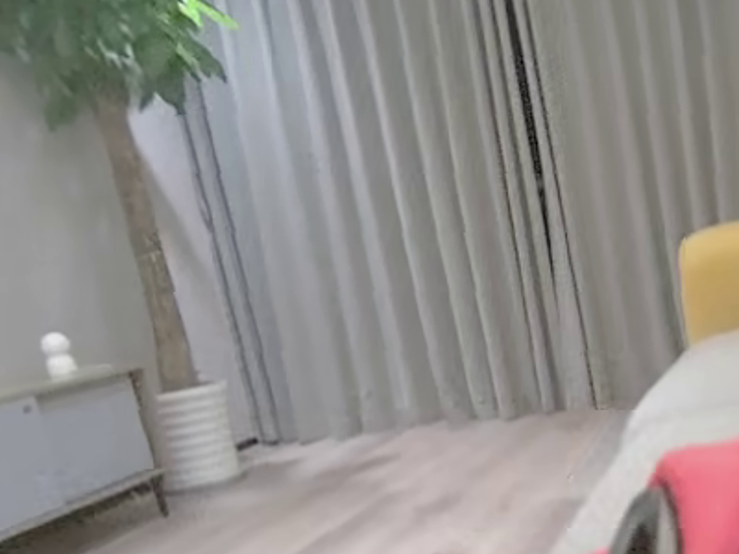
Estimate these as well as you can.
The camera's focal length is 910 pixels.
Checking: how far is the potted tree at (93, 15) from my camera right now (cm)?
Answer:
approx. 344.6 cm
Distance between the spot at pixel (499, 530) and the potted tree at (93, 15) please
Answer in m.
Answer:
approx. 2.162 m
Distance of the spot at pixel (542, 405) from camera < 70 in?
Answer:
no
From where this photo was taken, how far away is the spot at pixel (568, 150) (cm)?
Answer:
approx. 371.8 cm
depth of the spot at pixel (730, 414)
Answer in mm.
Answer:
approx. 1402 mm
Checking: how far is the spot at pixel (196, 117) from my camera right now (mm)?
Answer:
approx. 4362 mm
